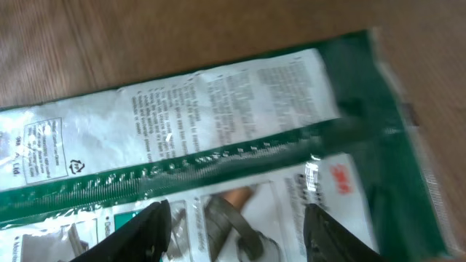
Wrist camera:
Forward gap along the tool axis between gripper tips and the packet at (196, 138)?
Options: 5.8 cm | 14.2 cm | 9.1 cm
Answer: 5.8 cm
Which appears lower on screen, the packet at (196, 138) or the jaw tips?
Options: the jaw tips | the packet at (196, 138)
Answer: the jaw tips
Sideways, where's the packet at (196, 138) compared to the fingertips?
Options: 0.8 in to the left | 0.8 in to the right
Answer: 0.8 in to the left
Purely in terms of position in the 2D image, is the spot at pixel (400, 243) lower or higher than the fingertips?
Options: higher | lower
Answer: lower
